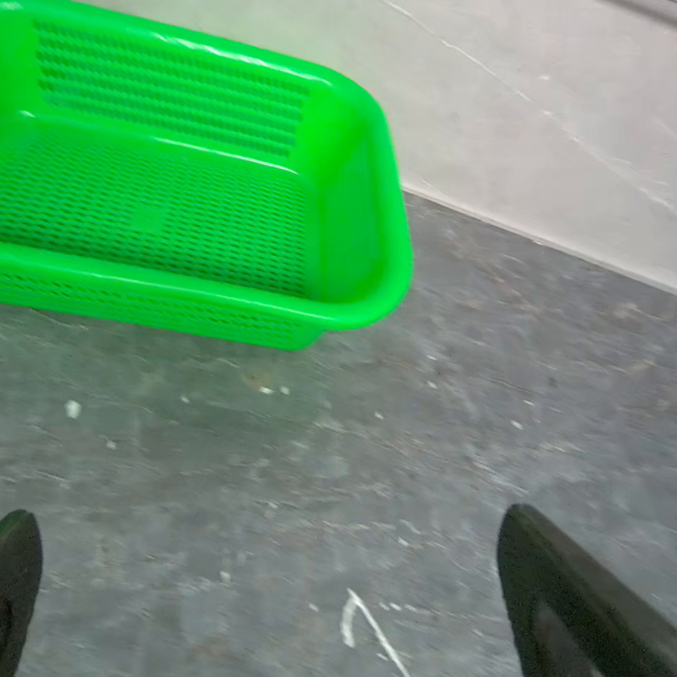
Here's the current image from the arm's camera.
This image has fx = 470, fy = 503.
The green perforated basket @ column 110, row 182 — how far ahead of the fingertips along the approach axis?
34.4 centimetres

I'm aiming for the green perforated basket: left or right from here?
left

